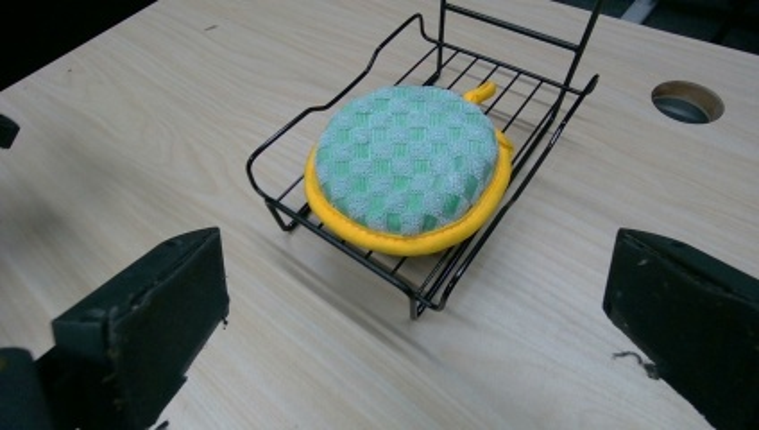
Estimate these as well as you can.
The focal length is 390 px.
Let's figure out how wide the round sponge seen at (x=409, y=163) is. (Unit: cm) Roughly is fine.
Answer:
11
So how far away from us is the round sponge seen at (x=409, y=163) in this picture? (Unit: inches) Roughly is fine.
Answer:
8
